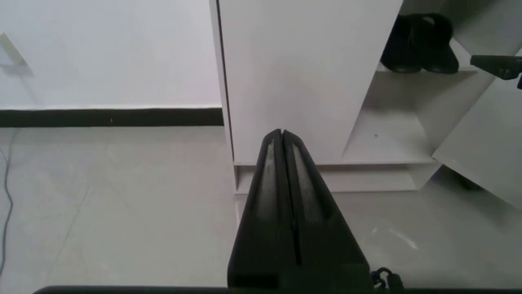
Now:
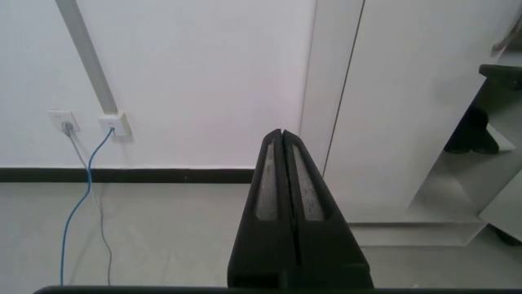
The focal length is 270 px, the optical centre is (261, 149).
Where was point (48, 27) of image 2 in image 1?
out of view
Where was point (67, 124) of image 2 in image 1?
out of view
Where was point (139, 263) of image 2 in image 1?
[44, 213]
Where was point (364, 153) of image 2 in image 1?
[269, 68]
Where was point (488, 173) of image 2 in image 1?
[446, 102]
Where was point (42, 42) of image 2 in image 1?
out of view
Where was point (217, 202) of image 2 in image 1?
[143, 147]
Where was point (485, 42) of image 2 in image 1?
out of view
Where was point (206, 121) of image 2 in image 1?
[111, 45]
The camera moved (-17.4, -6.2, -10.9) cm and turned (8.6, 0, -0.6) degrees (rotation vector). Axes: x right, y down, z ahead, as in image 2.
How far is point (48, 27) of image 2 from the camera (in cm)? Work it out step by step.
In image 1: out of view, so can't triangulate
Depth by eye ≈ 55.1 cm
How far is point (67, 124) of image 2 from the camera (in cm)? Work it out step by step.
In image 1: out of view, so can't triangulate
Depth by eye ≈ 69.3 cm
